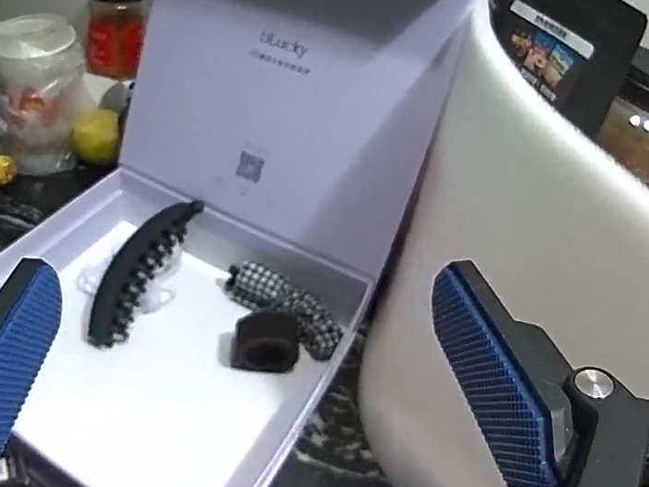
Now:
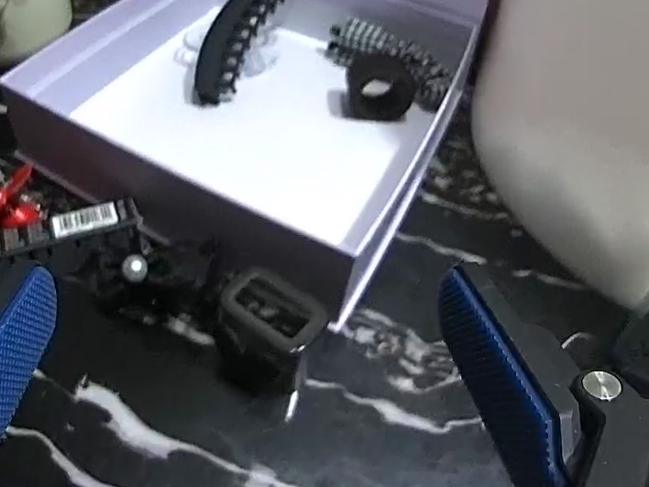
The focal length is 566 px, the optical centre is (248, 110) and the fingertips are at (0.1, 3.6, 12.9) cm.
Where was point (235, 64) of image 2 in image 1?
[129, 308]
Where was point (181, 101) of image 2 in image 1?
[78, 337]
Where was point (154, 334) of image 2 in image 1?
out of view
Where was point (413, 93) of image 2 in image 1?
[302, 347]
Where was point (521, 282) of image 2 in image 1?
out of view
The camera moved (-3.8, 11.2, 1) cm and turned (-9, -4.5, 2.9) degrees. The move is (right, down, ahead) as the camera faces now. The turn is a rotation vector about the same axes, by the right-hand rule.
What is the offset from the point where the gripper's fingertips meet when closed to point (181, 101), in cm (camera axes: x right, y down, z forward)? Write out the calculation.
Match in image 1: (78, 337)
Lens distortion: too large to triangulate
Depth by eye ≈ 38.1 cm
Right of the camera = (x − centre x) × depth / focal length = (181 − 248) × 38.1 / 566 = -4.5 cm
Down from the camera = (y − centre y) × depth / focal length = (101 − 110) × 38.1 / 566 = -0.6 cm
From the fingertips = (right, down, depth) − fingertips = (-4.5, -0.6, 38.1) − (0.1, 3.6, 12.9) = (-4.6, -4.2, 25.2) cm
Between the fingers? no
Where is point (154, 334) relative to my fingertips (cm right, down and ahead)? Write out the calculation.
Match in image 1: out of view, so can't triangulate
Depth by eye ≈ 25.0 cm
Right of the camera ≈ -4.4 cm
Down from the camera ≈ 10.6 cm
From the fingertips = (right, down, depth) − fingertips = (-4.4, 10.6, 25.0) − (0.1, 3.6, 12.9) = (-4.5, 7.0, 12.1) cm
Between the fingers? no
